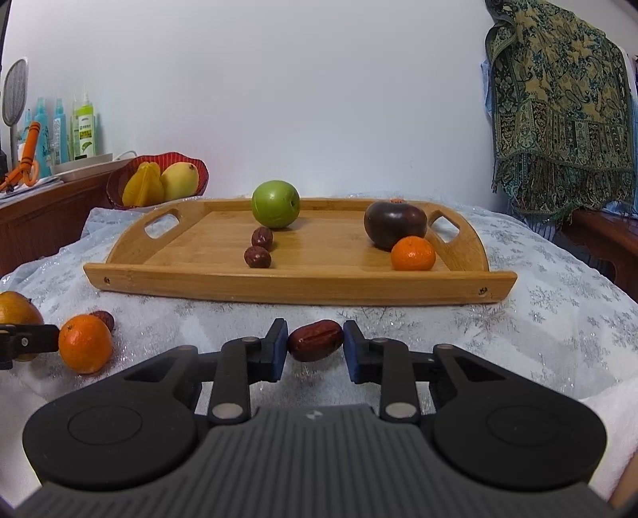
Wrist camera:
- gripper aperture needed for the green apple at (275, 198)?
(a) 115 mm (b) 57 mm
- b
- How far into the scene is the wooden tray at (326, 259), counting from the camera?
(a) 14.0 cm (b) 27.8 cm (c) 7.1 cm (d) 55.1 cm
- b
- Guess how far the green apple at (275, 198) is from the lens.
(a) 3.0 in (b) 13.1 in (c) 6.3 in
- b
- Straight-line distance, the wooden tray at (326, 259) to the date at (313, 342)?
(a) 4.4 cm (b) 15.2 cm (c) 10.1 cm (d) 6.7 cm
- b
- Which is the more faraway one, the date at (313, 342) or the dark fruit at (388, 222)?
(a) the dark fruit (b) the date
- a
